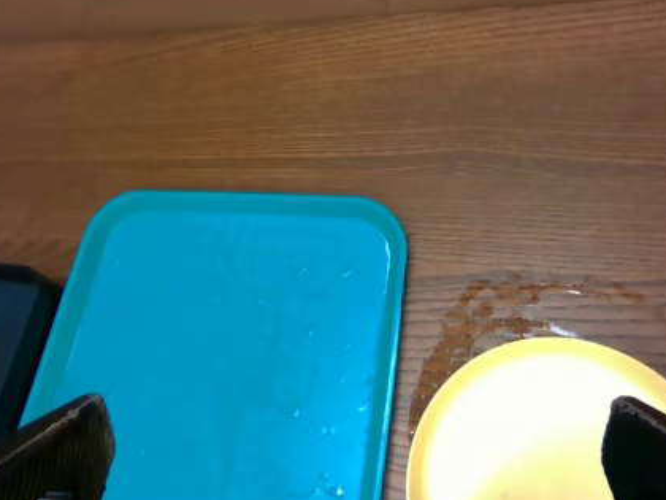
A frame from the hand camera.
What's the range from the camera to the spot at (x=440, y=275), in m? No need to be exact. Tell me briefly.
Answer:
The depth of the spot at (x=440, y=275) is 0.40 meters.
Which has the larger distance to the camera, the spot at (x=486, y=119) or the spot at (x=628, y=208)? Answer in a sentence.
Answer:
Between the spot at (x=486, y=119) and the spot at (x=628, y=208), the object deeper in the scene is the spot at (x=486, y=119).
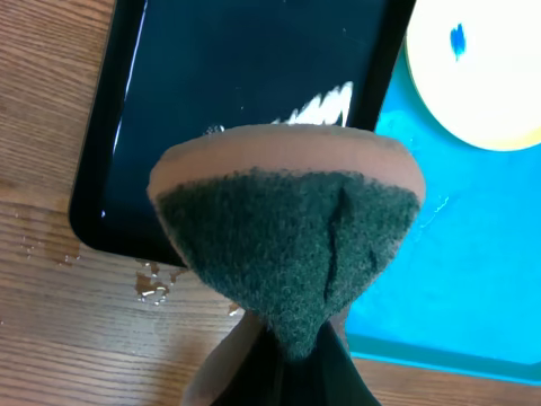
What's the range from the camera to the spot at (x=324, y=289), in m? No need to be exact. Tell me briefly.
Answer:
The depth of the spot at (x=324, y=289) is 0.07 meters.
Which has the larger distance to the camera, the spot at (x=319, y=274) or the spot at (x=7, y=59)? Answer in a sentence.
Answer:
Between the spot at (x=319, y=274) and the spot at (x=7, y=59), the object deeper in the scene is the spot at (x=7, y=59).
